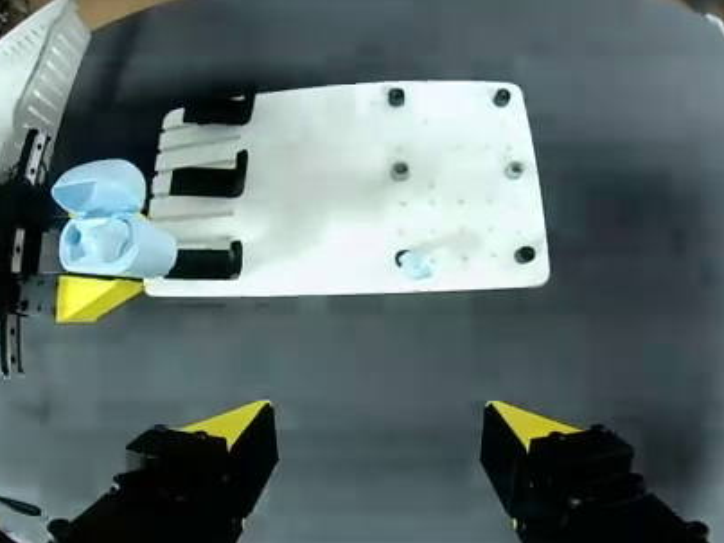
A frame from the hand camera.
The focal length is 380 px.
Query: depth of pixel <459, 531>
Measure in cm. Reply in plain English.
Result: The range from the camera to pixel <459, 531> is 22.3 cm.
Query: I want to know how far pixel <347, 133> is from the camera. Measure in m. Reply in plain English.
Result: From the lens, pixel <347, 133> is about 0.263 m away.
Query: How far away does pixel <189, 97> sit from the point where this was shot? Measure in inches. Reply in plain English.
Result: Seen from the camera, pixel <189, 97> lies at a depth of 11.5 in.
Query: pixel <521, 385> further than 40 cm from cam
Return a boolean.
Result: false
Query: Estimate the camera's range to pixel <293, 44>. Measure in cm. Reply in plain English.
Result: Pixel <293, 44> is at a depth of 28.8 cm.
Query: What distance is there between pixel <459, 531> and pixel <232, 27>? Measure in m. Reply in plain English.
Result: The straight-line distance between pixel <459, 531> and pixel <232, 27> is 0.474 m.
